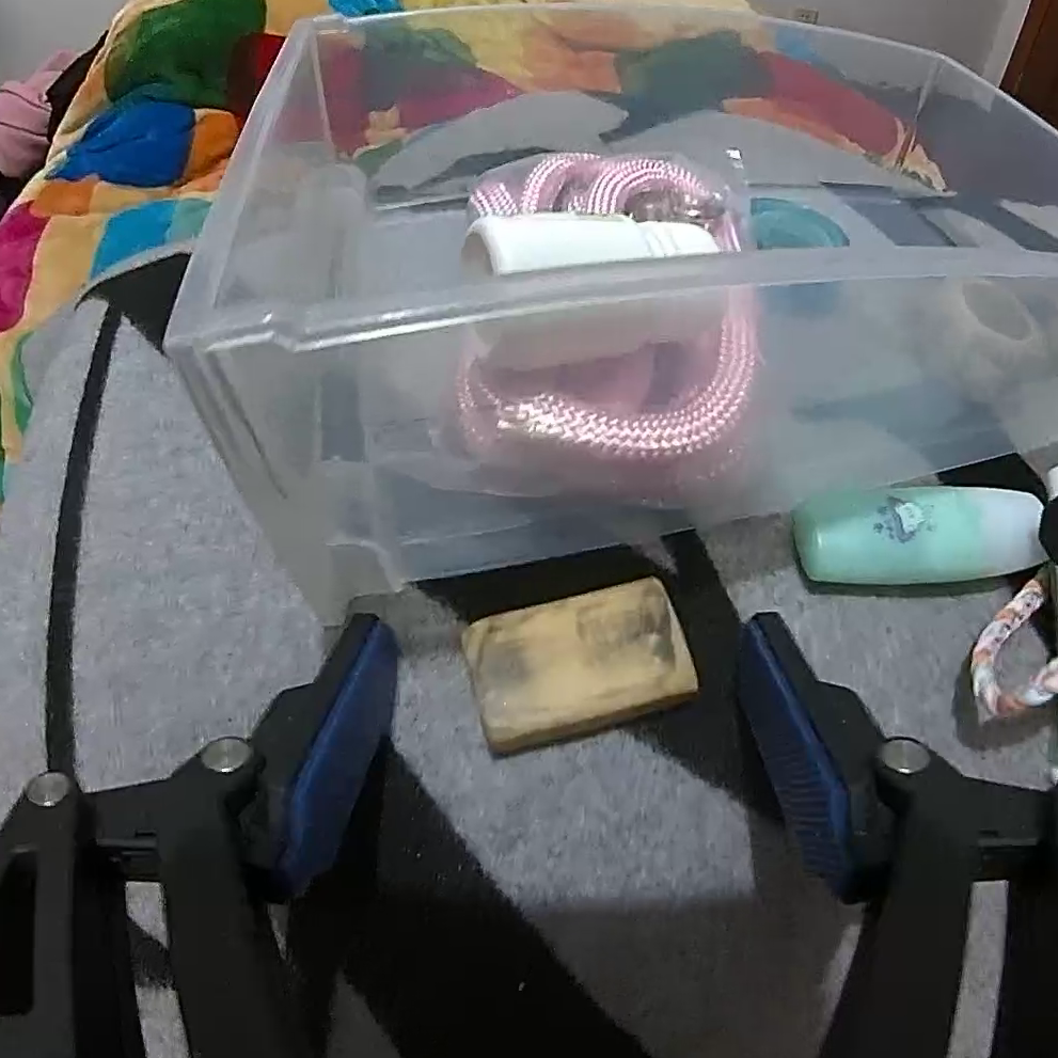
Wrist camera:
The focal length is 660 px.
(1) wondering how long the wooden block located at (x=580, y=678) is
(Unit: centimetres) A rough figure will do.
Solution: Around 4 centimetres, longest side.
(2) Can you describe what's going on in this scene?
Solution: A black two-fingered gripper is positioned around a tan, smudged block on grey and black fabric. Behind it is a clear plastic bin holding a pink and white cord and a white container, with a mint green bottle lying outside it. A colourful patterned blanket is spread out in the background.
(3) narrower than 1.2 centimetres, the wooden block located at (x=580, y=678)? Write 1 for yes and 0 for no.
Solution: 0
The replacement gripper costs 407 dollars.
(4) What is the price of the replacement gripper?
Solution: 407 dollars.
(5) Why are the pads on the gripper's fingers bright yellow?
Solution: They're dark blue, not yellow.
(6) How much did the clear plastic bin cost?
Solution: The photo doesn't show what the bin cost, so I can't tell.
